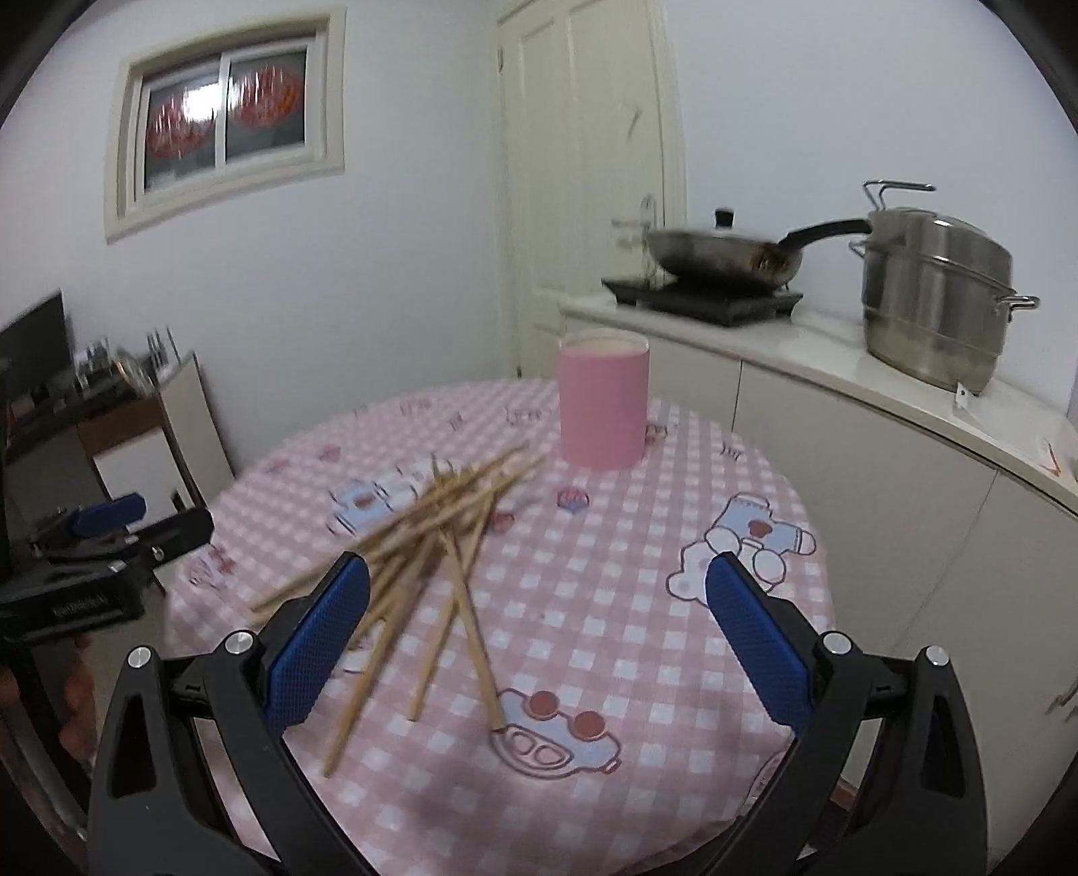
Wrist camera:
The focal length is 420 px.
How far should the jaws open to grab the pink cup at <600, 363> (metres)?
0.076m
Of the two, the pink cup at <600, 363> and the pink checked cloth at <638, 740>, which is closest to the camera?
the pink checked cloth
